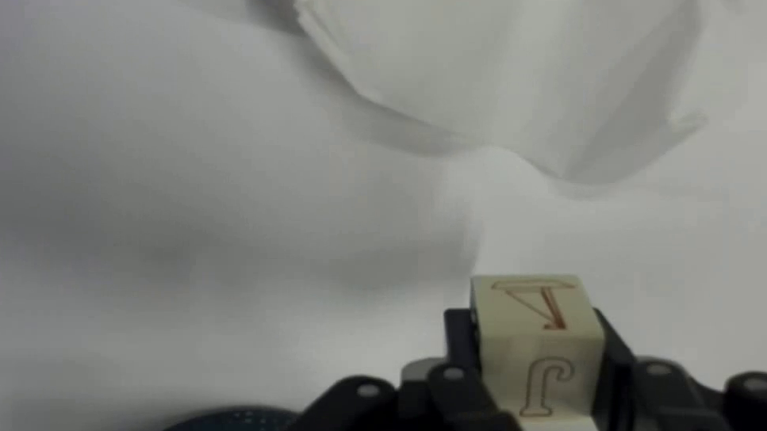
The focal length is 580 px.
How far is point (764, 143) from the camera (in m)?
0.20
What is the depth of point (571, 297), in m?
0.15
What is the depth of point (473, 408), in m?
0.11
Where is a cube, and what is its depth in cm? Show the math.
Position in the image: (535, 319)
Edge pixels: (537, 275), (539, 419)
Apparent size = √((539 - 537)² + (419 - 275)²) = 144 px
Physical size ≈ 3.9 cm
Depth = focal length · physical size / apparent size = 580 · 3.9 / 144 = 15.7 cm
